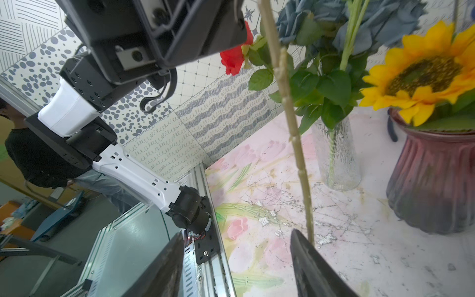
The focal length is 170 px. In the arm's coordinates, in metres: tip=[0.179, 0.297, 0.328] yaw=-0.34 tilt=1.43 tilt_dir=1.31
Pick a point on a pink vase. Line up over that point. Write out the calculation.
Pink vase: pixel (431, 185)
Going straight down, the gripper lands: below the picture
Gap right in the picture ≈ 0.207 m
Gap up in the picture ≈ 0.110 m
Picture right, in the arm's axes = (cos(yaw), sin(yaw)) = (cos(-0.34), sin(-0.34)) = (0.943, -0.333)
Picture up, in the arm's axes = (-sin(yaw), cos(yaw)) = (0.333, 0.943)
Move = gap right · picture right + gap up · picture up = 0.207 · (0.943, -0.333) + 0.110 · (0.333, 0.943) = (0.232, 0.035) m
Target = tip + move = (0.179, 0.297) + (0.232, 0.035) = (0.411, 0.332) m
Length of the move = √(0.232² + 0.035²) = 0.235 m
Already lined up (within 0.02 m)? 0.235 ≥ 0.02, so no
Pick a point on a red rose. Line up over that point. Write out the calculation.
Red rose: pixel (235, 65)
Going straight down, the gripper lands: below the picture
Gap right in the picture ≈ 0.012 m
Gap up in the picture ≈ 0.253 m
Picture right, in the arm's axes = (cos(yaw), sin(yaw)) = (cos(-0.34), sin(-0.34)) = (0.943, -0.333)
Picture up, in the arm's axes = (-sin(yaw), cos(yaw)) = (0.333, 0.943)
Move = gap right · picture right + gap up · picture up = 0.012 · (0.943, -0.333) + 0.253 · (0.333, 0.943) = (0.096, 0.235) m
Target = tip + move = (0.179, 0.297) + (0.096, 0.235) = (0.275, 0.532) m
Length of the move = √(0.096² + 0.235²) = 0.254 m
Already lined up (within 0.02 m)? 0.254 ≥ 0.02, so no
